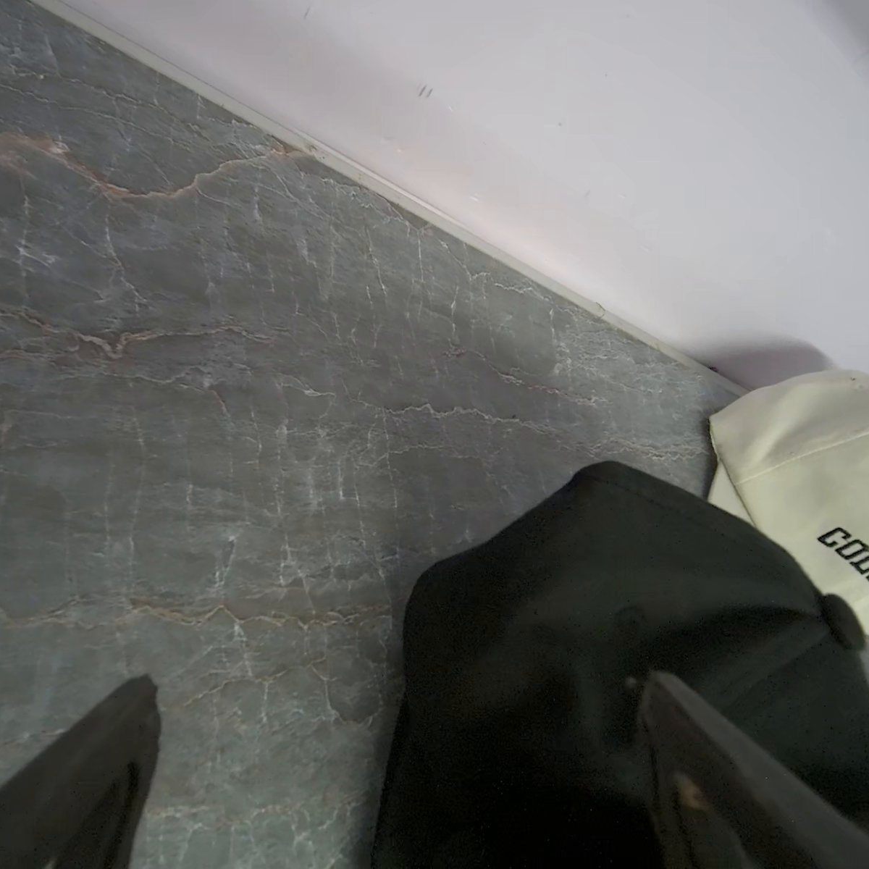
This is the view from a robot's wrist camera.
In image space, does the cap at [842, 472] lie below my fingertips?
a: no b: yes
a
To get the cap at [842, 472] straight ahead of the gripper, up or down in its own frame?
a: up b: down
b
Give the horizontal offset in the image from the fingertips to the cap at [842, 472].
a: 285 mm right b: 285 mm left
a
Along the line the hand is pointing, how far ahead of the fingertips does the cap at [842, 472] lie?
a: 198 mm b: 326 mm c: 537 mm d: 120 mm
a
